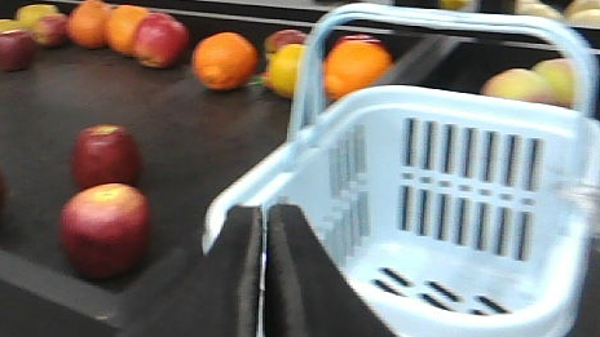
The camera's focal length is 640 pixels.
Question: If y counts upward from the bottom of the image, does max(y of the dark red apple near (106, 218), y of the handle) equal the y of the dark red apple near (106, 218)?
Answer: no

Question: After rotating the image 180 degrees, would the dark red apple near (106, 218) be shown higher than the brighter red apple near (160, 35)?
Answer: yes

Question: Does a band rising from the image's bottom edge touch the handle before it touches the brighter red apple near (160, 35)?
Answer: yes

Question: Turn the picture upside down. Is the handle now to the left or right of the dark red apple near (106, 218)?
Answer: left

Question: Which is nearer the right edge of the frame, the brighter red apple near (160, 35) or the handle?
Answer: the handle

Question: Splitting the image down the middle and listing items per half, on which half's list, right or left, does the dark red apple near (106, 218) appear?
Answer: left

